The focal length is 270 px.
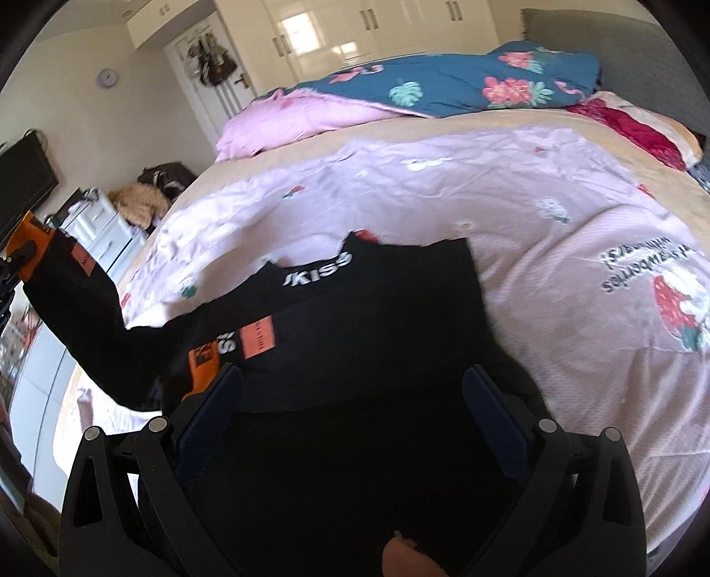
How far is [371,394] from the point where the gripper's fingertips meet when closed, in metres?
0.102

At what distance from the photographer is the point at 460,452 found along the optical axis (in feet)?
0.531

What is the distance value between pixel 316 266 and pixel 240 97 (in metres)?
3.055

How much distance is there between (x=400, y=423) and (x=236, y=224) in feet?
1.651

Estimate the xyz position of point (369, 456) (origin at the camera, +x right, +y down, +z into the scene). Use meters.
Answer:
(0.013, 0.126, 0.181)

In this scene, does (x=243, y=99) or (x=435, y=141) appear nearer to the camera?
(x=435, y=141)

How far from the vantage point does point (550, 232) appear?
280mm

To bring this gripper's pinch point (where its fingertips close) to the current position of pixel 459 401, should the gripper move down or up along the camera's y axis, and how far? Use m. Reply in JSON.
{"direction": "down", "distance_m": 0.048}

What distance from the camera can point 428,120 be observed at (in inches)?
29.22

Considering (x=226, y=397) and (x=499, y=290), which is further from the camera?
(x=499, y=290)

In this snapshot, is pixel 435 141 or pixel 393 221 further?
pixel 435 141

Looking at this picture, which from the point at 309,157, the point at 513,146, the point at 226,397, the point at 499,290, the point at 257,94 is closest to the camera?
the point at 226,397

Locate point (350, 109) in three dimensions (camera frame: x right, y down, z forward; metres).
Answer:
(-0.007, -0.694, 0.873)

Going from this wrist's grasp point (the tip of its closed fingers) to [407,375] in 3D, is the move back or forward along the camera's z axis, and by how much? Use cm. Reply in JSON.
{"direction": "forward", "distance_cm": 9.0}

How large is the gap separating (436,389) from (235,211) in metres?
0.568

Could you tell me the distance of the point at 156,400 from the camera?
0.262m

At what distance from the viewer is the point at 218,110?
2.400 m

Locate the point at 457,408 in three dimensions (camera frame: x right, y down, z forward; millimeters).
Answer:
(80, 89, 185)

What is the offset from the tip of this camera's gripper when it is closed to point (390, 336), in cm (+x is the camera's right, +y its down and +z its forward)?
(3.4, 0.5, 12.3)

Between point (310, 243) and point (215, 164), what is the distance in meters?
1.229

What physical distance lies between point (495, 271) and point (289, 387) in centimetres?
25.1

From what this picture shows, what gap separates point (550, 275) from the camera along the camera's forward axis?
9.75 inches

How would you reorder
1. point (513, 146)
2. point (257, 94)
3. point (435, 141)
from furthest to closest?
point (257, 94)
point (435, 141)
point (513, 146)

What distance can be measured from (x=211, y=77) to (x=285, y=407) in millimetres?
3308

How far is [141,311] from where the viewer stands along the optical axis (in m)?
0.435

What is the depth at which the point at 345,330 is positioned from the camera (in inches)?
10.75

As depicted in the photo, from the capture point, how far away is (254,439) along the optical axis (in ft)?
0.703
